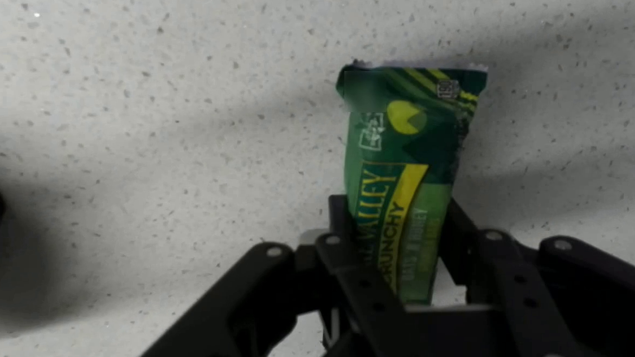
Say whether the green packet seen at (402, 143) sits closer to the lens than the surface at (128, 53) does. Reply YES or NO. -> YES
